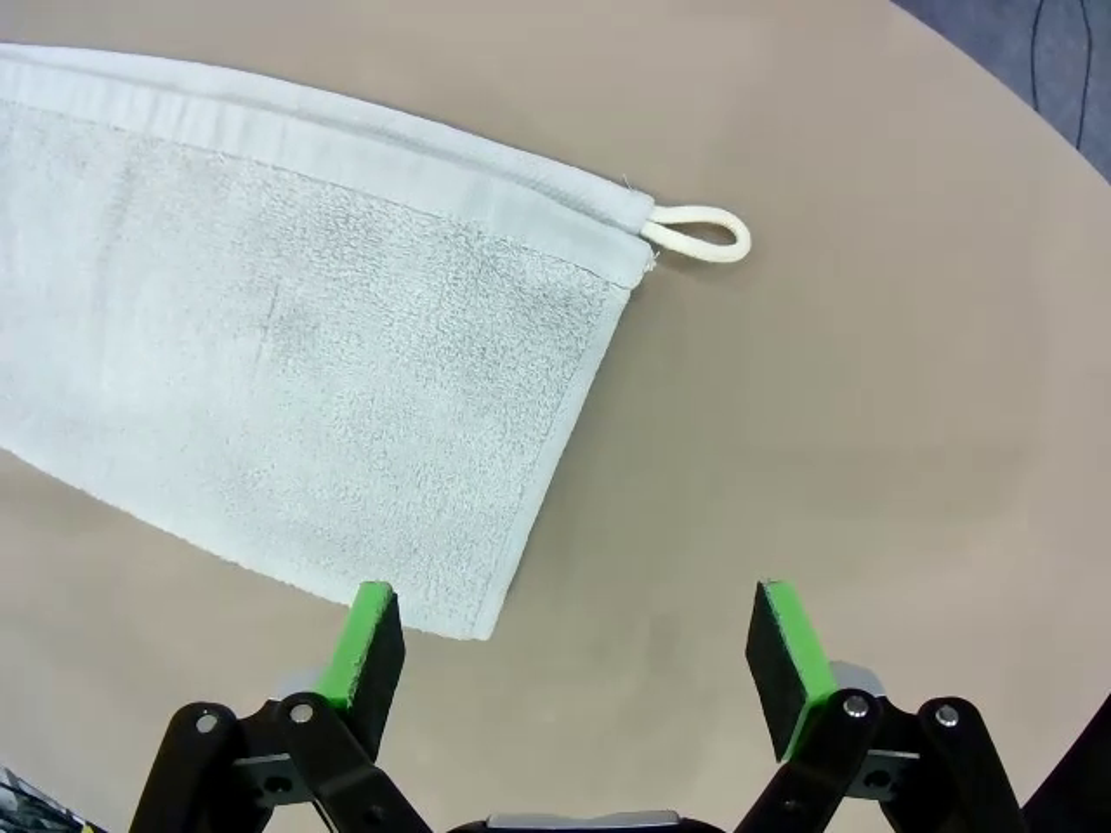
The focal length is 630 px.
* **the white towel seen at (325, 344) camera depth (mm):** 206
